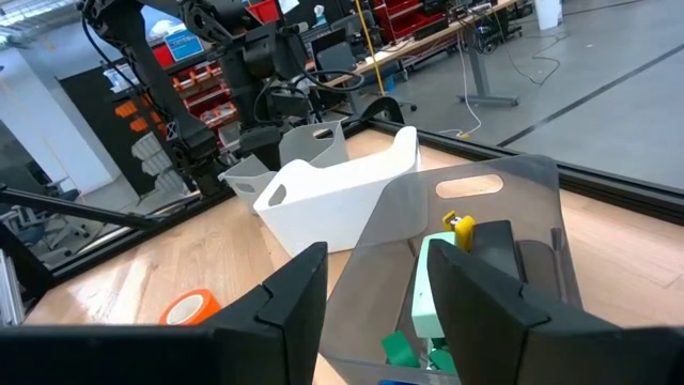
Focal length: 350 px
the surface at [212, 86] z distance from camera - 216.3 centimetres
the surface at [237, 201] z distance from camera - 69.5 centimetres
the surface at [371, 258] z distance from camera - 26.8 centimetres
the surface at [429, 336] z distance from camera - 20.9 centimetres
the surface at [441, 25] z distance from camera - 251.0 centimetres
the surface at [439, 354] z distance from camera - 20.7 centimetres
